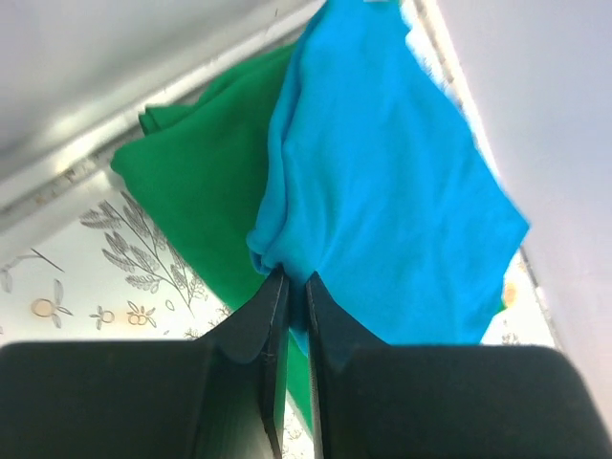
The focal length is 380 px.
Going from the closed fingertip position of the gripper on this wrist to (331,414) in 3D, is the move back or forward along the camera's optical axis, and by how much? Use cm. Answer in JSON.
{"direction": "back", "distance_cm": 9.4}

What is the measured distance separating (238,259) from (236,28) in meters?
0.142

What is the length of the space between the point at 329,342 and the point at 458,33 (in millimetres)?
316

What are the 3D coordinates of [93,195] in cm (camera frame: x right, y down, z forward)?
(-10.3, -1.9, 18.6)

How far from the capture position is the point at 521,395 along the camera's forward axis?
30mm

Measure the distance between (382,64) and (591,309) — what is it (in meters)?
0.357

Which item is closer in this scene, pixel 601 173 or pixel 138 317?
pixel 138 317

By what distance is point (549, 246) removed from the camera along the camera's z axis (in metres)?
0.375

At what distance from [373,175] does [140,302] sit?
0.143 m

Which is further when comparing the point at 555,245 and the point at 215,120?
the point at 555,245

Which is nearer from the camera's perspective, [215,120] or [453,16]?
[215,120]

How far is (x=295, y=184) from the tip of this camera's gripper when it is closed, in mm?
38

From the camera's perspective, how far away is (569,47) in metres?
0.257

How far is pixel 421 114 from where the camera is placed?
236mm

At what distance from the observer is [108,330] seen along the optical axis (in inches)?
7.35

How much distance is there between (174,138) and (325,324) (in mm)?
139

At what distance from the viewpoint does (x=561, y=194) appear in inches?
12.99

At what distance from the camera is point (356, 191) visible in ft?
0.650

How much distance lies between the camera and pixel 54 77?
0.596 feet

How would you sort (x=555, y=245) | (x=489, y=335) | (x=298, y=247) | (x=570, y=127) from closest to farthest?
(x=298, y=247) < (x=570, y=127) < (x=489, y=335) < (x=555, y=245)

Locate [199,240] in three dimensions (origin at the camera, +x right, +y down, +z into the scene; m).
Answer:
(-0.051, 0.004, 0.192)

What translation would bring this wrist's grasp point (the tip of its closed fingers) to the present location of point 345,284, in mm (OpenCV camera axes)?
(26, 9, 50)

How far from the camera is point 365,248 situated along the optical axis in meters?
0.207

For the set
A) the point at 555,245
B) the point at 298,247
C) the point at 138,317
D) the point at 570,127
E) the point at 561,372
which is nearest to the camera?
the point at 561,372

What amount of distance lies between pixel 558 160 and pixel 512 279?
11.8cm

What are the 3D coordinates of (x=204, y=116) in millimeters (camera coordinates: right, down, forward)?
(-49, -61, 194)

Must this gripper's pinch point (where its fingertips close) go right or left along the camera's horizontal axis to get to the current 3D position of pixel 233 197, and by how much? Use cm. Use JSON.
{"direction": "left", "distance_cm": 3.2}
